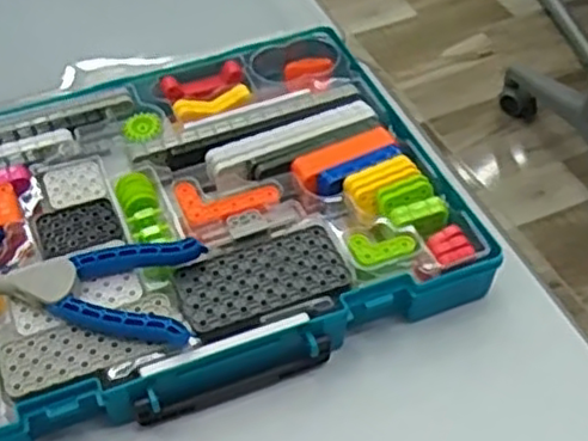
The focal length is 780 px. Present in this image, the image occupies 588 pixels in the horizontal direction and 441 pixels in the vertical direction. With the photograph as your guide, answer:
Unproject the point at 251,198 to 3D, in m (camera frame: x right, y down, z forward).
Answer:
(-0.028, -0.014, 0.520)

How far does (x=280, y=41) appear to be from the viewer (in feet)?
2.061

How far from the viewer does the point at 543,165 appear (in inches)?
58.88

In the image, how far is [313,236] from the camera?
0.494 metres

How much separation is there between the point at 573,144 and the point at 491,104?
0.176 meters

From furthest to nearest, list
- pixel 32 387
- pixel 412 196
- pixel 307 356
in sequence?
pixel 412 196
pixel 307 356
pixel 32 387

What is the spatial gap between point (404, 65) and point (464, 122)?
8.50 inches

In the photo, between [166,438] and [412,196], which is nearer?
[166,438]

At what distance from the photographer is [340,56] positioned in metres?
0.617

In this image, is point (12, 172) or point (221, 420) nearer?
point (221, 420)

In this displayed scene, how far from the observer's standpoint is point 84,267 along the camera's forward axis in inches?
18.04

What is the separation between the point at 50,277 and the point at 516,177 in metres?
1.179

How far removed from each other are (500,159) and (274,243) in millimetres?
1109

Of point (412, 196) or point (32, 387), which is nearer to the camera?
point (32, 387)

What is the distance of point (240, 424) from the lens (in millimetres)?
447

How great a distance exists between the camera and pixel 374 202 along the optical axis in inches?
20.69

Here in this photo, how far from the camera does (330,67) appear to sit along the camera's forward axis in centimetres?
61.5

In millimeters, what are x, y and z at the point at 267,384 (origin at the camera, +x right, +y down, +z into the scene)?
(-16, 97, 460)

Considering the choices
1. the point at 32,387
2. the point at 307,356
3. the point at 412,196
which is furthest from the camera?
the point at 412,196

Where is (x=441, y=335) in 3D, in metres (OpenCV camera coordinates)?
(0.092, 0.072, 0.493)

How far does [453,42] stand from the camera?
5.736ft

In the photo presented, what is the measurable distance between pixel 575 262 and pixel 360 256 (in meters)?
0.934

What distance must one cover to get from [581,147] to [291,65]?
40.22 inches
